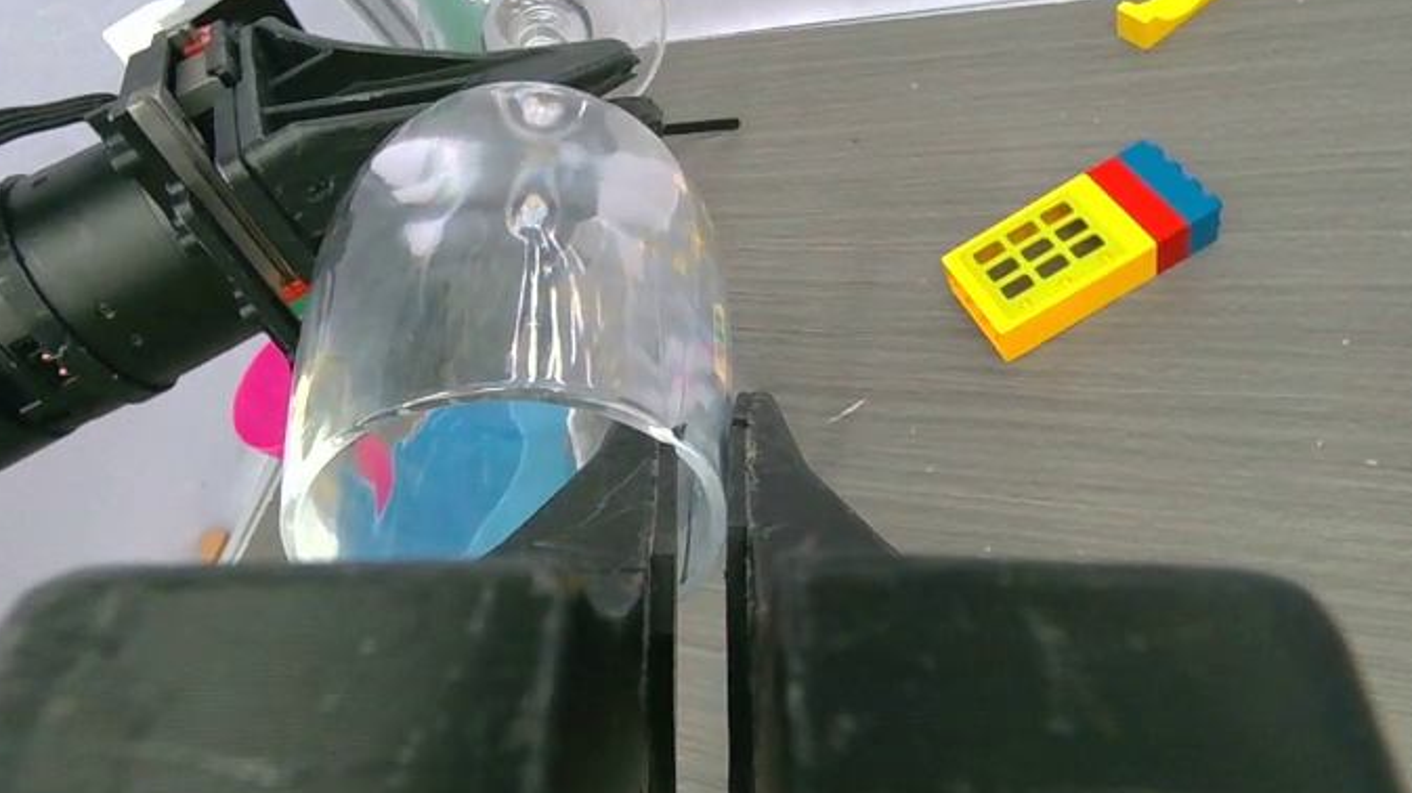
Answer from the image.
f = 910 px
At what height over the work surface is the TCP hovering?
34.3 cm

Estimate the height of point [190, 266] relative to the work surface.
36.2 cm

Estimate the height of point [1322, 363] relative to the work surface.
0.0 cm

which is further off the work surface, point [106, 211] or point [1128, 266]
Point [106, 211]

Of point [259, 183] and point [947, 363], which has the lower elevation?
Point [947, 363]

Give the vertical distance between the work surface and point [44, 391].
35.9 cm

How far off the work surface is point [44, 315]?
37.2 cm

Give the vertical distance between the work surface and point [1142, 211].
3.2 cm

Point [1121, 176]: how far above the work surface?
3.1 cm

